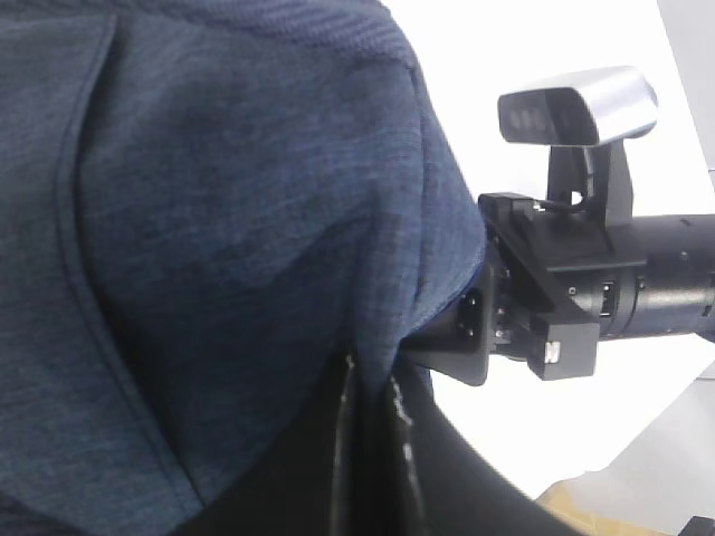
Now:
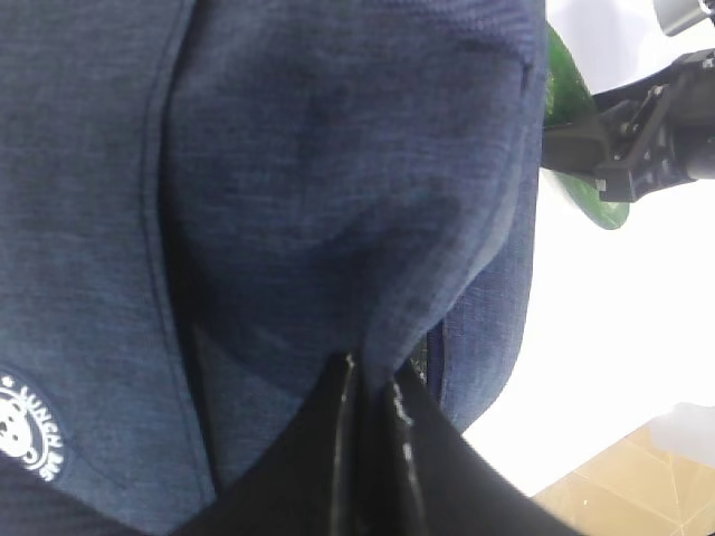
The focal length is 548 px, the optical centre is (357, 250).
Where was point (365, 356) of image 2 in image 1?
on the gripper
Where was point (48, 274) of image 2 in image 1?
out of view
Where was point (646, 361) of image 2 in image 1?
[533, 430]
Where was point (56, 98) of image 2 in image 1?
out of view
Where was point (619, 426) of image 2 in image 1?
hidden
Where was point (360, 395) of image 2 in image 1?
on the gripper
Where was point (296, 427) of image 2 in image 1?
on the gripper
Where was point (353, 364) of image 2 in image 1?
on the gripper
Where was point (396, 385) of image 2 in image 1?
on the gripper
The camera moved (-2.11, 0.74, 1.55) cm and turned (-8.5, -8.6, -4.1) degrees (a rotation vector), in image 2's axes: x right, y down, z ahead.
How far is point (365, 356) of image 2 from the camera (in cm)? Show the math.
Same point in image 1: it moves with the camera, so can't triangulate
Estimated depth ~ 11.1 cm
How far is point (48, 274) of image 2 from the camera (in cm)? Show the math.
Same point in image 1: out of view, so can't triangulate
Estimated depth ~ 12.1 cm
